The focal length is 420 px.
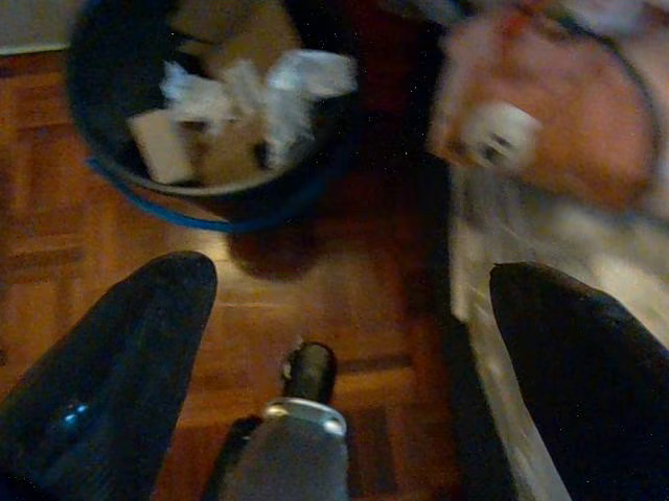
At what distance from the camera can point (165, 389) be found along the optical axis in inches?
2.89

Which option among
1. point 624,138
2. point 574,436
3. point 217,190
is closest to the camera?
point 574,436

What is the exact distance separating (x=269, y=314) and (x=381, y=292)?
0.169m

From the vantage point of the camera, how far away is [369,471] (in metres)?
0.598

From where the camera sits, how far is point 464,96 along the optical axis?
269 millimetres

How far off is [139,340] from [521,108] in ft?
0.767

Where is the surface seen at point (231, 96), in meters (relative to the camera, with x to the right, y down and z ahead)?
(-0.125, -0.183, 0.510)

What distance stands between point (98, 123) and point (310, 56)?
22.3 centimetres

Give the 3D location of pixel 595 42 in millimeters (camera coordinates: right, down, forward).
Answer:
(139, -109, 222)

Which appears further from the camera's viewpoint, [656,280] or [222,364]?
[222,364]

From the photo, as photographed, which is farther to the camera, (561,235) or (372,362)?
(372,362)

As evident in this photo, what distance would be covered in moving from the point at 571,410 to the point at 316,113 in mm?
360

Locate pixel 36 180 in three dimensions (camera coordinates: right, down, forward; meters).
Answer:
(-0.473, -0.106, 0.665)

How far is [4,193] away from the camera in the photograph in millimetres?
661

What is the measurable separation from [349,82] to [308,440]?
0.297 metres

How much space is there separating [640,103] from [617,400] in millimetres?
210

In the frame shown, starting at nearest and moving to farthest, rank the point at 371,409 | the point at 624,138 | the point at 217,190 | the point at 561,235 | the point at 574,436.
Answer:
1. the point at 574,436
2. the point at 624,138
3. the point at 561,235
4. the point at 217,190
5. the point at 371,409

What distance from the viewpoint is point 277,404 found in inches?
11.82

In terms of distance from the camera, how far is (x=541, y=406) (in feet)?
0.273

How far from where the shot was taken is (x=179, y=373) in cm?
7.9

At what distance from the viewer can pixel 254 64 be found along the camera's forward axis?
48.7 cm

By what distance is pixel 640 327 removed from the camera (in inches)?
2.63

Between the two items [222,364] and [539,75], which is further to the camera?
[222,364]
